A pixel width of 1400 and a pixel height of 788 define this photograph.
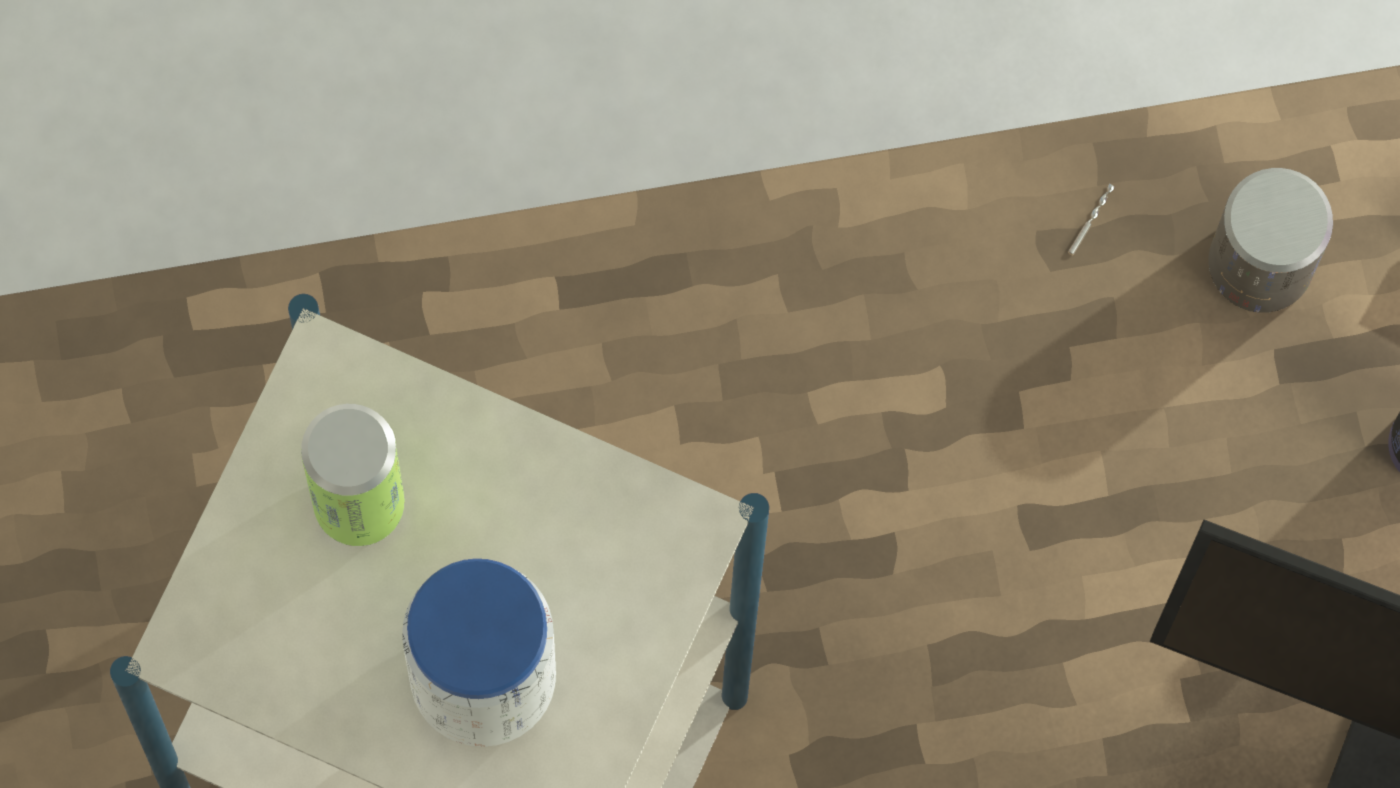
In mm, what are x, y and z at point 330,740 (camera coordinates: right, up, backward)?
(-213, -200, -3136)

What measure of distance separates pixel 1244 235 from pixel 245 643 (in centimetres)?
86.5

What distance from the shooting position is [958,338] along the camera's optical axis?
3776 mm

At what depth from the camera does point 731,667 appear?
11.735ft

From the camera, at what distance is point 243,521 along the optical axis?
10.395 feet

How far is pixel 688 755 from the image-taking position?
369.3 centimetres

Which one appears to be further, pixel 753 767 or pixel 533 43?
pixel 533 43

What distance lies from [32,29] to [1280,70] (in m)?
1.068

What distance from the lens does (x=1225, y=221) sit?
12.104 feet

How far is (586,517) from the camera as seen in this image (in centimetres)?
317.2

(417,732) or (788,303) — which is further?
(788,303)

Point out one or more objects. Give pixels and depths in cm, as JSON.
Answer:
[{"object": "can", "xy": [1270, 240], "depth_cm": 368.3}]

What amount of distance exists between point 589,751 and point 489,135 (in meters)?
1.554

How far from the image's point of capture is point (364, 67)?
4640 millimetres

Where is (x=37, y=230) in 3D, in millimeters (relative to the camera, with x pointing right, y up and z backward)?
(-561, 138, -4599)

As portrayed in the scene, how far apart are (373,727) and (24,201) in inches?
61.32

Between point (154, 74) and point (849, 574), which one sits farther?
point (154, 74)

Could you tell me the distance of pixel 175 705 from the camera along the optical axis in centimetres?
370.2
